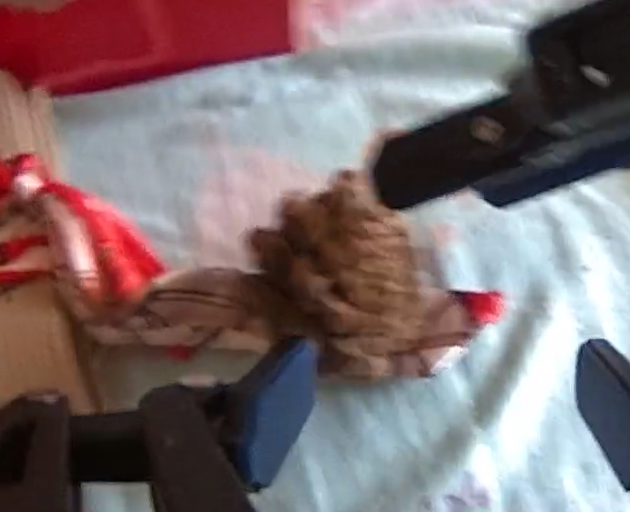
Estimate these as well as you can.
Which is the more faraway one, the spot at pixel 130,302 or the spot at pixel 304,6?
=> the spot at pixel 304,6
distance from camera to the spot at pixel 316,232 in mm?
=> about 186 mm
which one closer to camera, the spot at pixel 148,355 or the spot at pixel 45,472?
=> the spot at pixel 45,472
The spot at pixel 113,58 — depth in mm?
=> about 235 mm
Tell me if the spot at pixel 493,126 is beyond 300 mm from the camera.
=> no
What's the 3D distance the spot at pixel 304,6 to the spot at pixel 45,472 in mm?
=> about 216 mm
